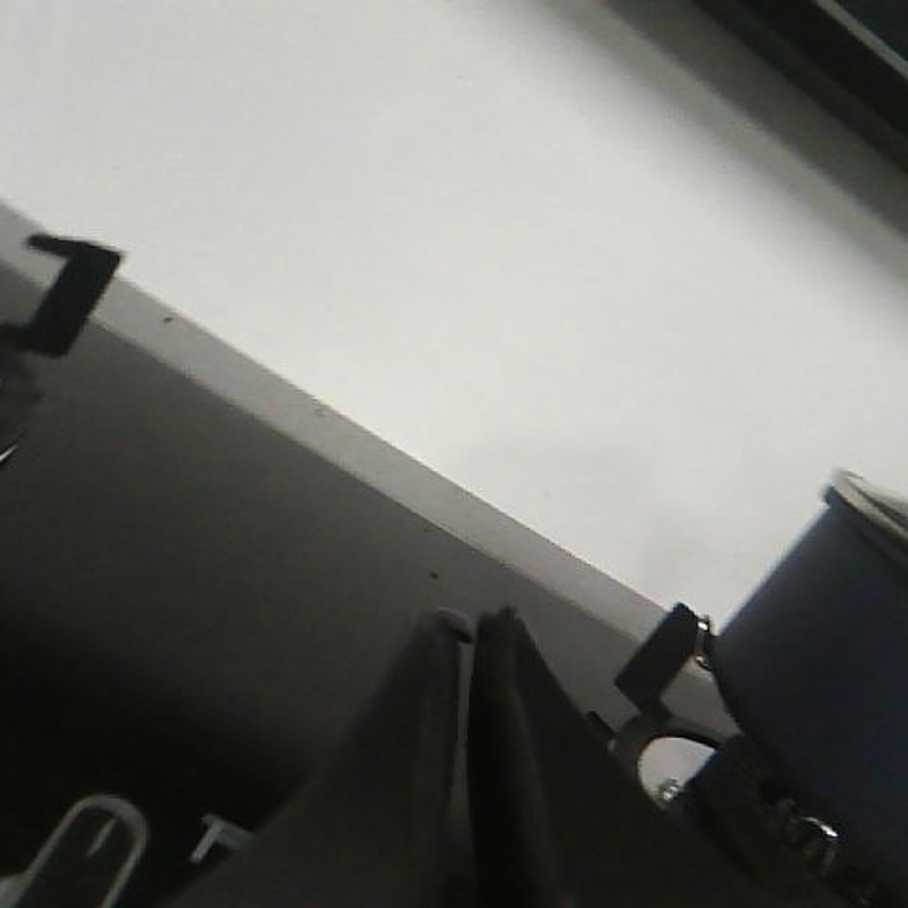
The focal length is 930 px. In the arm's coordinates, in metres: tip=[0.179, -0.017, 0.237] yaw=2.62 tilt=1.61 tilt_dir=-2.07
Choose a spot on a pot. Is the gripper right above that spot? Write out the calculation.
Pot: at (895, 700)
Going straight down, the gripper lands: below the picture
Offset right in the picture ~ 0.173 m
Offset up in the picture ~ 0.150 m
Picture right, in the arm's axes = (cos(yaw), sin(yaw)) = (cos(2.62), sin(2.62)) = (-0.867, 0.498)
Picture up, in the arm's axes = (-sin(yaw), cos(yaw)) = (-0.498, -0.867)
Move = offset right * picture right + offset up * picture up = 0.173 * (-0.867, 0.498) + 0.150 * (-0.498, -0.867) = (-0.225, -0.044) m
Target = tip + move = (0.179, -0.017) + (-0.225, -0.044) = (-0.046, -0.061) m
Length of the move = sqrt((-0.225)**2 + (-0.044)**2) = 0.229 m
Lined up (within 0.02 m)? 0.229 >= 0.02, so no
